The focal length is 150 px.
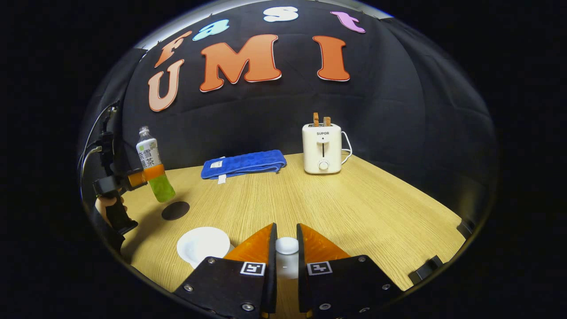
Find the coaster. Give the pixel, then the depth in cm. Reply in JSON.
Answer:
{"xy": [175, 210], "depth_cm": 29.1}

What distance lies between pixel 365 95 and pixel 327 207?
2.195 ft

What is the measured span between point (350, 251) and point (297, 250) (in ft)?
0.394

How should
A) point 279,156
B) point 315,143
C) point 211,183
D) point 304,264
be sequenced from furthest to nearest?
point 279,156 > point 211,183 > point 315,143 > point 304,264

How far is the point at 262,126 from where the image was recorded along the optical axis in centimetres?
64.7

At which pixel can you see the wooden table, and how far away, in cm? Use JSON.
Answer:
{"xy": [354, 208], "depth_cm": 26.0}

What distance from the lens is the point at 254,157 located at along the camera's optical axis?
0.674 metres

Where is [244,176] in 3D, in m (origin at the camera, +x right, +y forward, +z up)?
(-0.148, 0.529, -0.056)

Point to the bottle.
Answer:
(150, 170)

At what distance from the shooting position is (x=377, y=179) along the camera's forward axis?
36.0 cm

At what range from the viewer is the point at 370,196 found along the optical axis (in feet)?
0.944

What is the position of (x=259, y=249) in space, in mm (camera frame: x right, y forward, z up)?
(-19, 94, -79)

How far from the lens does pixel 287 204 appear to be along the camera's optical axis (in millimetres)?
315

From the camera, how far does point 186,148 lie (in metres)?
0.644

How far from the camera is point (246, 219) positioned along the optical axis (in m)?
0.273

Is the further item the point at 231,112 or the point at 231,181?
the point at 231,112

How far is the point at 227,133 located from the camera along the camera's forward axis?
2.108 feet

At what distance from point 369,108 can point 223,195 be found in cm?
79.7

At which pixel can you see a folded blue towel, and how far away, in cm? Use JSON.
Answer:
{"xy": [243, 163], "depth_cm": 59.8}

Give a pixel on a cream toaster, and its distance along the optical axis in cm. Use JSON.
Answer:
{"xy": [323, 148], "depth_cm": 42.6}

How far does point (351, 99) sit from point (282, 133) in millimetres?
408

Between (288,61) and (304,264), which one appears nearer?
(304,264)

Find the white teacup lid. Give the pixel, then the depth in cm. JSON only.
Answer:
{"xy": [287, 245], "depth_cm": 10.7}
